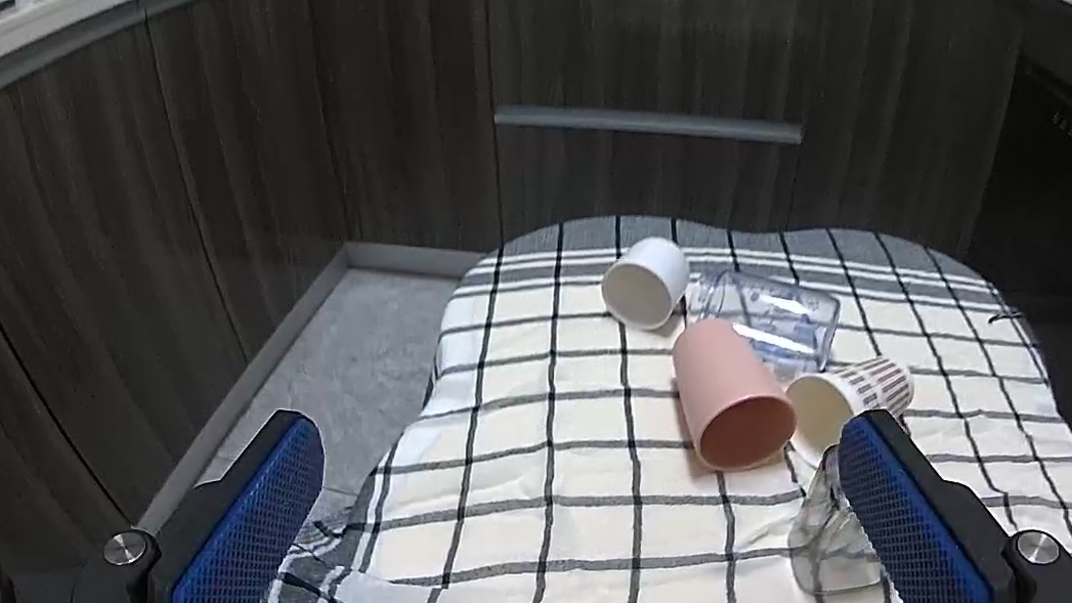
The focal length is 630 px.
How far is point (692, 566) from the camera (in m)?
0.35
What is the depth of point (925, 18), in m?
0.96
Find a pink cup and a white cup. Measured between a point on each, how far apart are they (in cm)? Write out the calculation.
Pink cup: pixel (738, 436), depth ≈ 43.3 cm
White cup: pixel (641, 288), depth ≈ 54.1 cm
Difference in the image plane ≈ 11.9 cm
Depth difference = 54.1 - 43.3 = 10.8 cm
Straight-line distance = √(difference in the image plane² + depth difference²) = √(11.9² + 10.8²) = 16.1 cm
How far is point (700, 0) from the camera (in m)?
1.02
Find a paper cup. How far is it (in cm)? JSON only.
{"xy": [829, 399], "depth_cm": 40.3}
